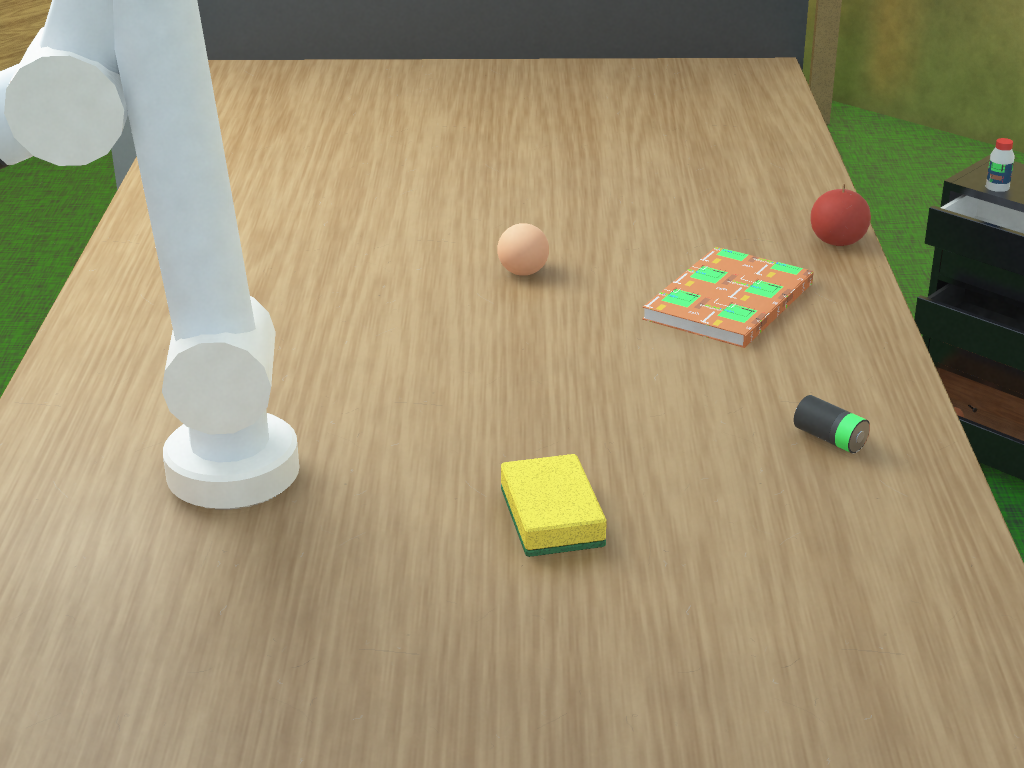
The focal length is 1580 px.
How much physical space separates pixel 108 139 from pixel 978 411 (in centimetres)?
236.2

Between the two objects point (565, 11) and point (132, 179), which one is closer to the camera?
point (132, 179)

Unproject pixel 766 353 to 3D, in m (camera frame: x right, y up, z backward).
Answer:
(0.254, 0.030, -1.584)

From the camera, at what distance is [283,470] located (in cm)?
136.3

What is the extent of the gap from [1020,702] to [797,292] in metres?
0.64

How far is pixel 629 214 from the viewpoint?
187.8 cm

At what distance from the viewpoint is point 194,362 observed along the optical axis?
1287mm

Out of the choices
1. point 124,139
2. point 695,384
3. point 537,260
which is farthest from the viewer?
point 124,139

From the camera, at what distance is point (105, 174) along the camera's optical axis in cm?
434.9

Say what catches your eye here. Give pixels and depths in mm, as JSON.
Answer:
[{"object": "book", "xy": [728, 296], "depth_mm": 1659}, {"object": "sponge", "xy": [552, 505], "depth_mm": 1308}]

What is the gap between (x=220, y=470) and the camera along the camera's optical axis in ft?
4.41

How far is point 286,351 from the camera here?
1595 millimetres

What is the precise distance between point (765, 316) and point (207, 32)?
3.665 feet

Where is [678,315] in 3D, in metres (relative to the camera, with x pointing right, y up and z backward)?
(0.171, 0.070, -1.623)

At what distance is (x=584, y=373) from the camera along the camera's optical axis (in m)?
1.55

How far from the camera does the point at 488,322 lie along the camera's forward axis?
5.397ft

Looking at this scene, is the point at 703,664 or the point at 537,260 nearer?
the point at 703,664

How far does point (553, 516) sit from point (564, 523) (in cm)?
1.3
